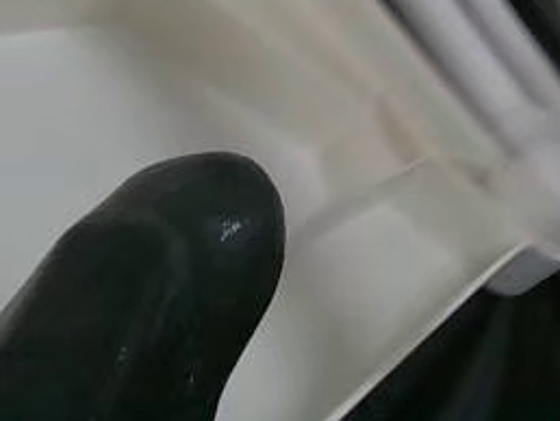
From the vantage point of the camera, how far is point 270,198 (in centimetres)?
9.9

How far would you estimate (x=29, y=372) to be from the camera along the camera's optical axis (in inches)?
2.53

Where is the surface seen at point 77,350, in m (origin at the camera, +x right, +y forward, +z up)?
(-0.014, 0.065, -0.010)

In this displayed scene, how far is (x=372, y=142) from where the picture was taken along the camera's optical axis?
31.6cm

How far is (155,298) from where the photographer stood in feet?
0.23

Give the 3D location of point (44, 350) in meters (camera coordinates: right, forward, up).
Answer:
(-0.016, 0.066, -0.010)

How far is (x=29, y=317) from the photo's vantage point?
0.225 ft

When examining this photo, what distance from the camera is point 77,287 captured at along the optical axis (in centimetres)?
7.0

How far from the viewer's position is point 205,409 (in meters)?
0.09

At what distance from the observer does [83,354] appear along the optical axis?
0.07 m

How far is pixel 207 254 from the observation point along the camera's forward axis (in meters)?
0.08

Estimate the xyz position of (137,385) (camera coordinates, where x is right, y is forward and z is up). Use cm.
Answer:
(-1.0, 6.7, -1.2)
